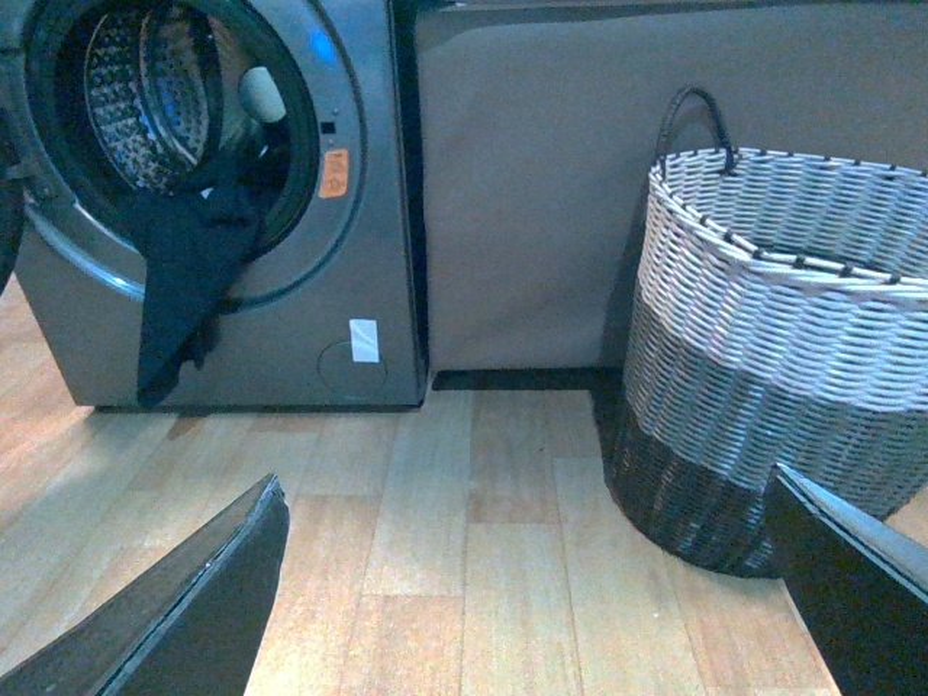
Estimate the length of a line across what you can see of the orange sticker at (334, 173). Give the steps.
Real size ≈ 6.1 cm
Edges: (334, 150), (334, 197)
Apparent size = 197 − 150 = 47 px
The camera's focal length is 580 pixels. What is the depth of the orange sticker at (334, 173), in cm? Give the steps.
Depth = focal length × real size / apparent size = 580 × 6.1 / 47 = 75.3 cm
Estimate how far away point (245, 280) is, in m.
0.812
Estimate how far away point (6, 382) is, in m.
1.074
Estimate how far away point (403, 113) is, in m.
0.750
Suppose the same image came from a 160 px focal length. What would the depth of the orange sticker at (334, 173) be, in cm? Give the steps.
Depth = focal length × real size / apparent size = 160 × 6.1 / 47 = 20.8 cm
